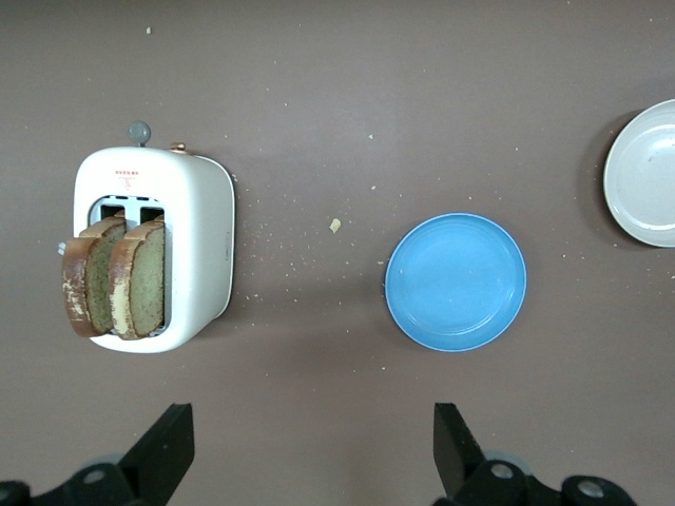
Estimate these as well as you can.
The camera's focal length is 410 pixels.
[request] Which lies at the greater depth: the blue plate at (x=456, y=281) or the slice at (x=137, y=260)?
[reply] blue plate
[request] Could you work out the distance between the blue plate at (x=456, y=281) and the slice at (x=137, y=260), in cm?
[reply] 41.5
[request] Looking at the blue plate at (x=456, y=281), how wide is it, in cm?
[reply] 19.9
